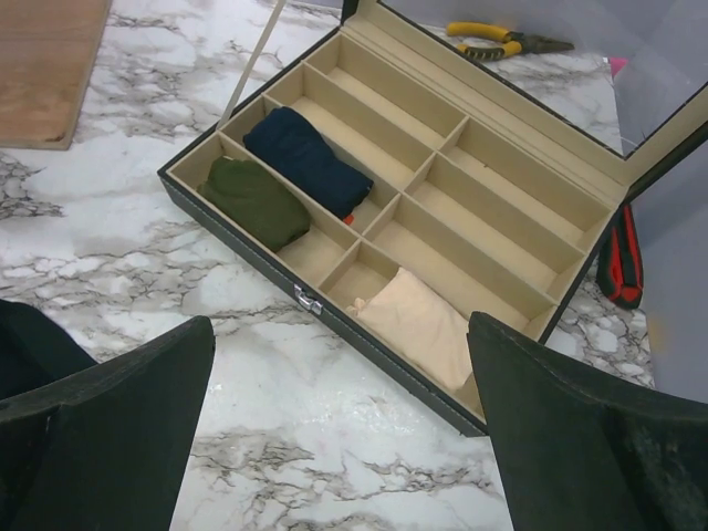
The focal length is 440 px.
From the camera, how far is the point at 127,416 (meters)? About 0.093 meters from the camera.
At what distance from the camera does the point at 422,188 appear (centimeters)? Around 42.8 centimeters.
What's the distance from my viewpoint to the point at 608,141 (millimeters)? Around 493 millimeters.
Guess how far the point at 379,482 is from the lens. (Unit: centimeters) Depth: 33.5 centimeters.
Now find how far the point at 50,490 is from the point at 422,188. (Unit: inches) 15.5 inches or so.
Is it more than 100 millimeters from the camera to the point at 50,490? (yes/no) No.
